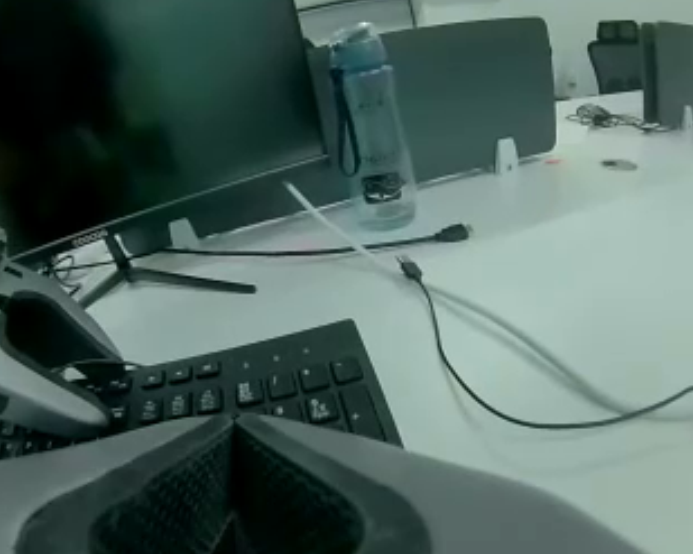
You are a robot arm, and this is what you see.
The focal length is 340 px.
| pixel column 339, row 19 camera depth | 3.089 metres |
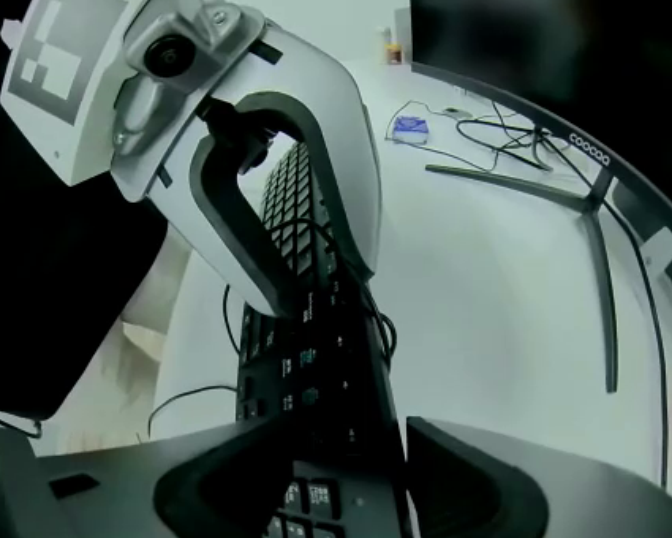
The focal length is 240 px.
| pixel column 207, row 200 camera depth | 0.101 metres |
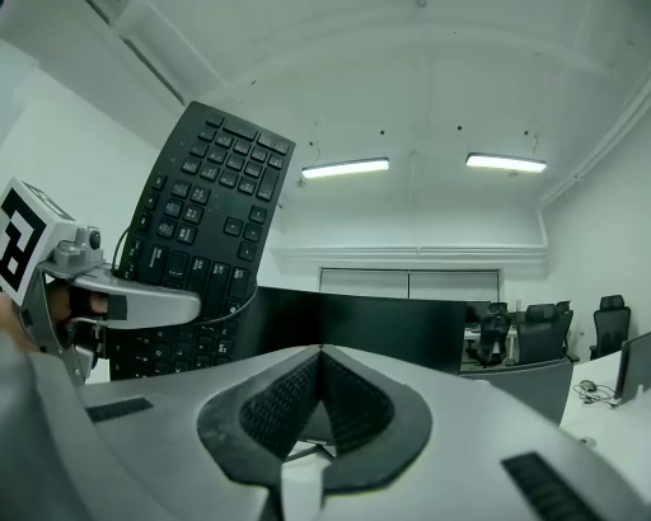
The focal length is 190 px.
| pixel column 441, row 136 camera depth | 2.186 metres |
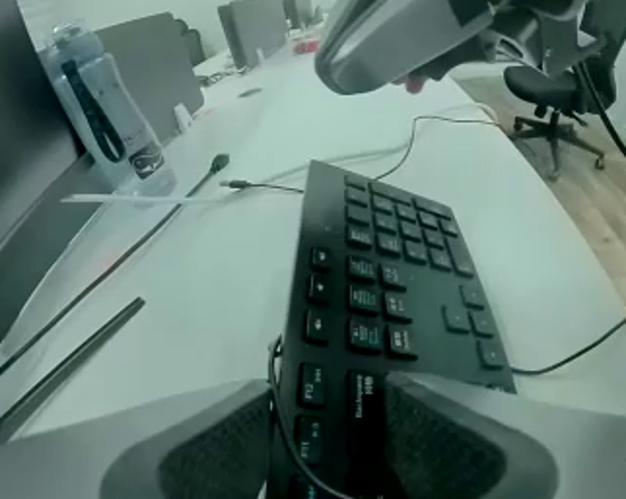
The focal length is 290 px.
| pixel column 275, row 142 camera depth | 0.435 metres |
